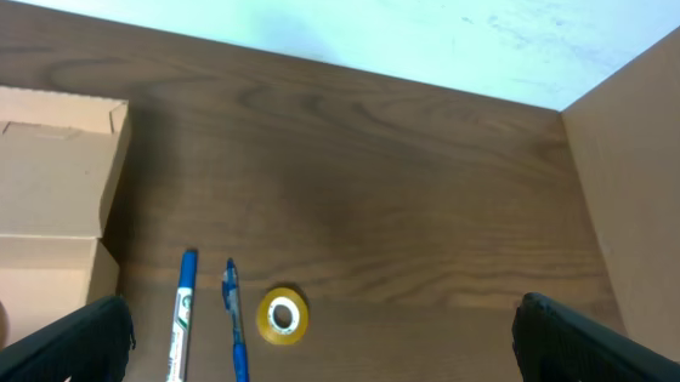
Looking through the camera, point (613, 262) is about 59.6 centimeters away.
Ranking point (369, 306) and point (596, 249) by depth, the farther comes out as point (596, 249).
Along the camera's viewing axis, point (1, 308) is 35.4 centimeters out.
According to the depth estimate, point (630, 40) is 57.2 centimeters from the camera.
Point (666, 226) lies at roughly 53.4 centimeters from the camera.
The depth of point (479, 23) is 54.1 centimeters.
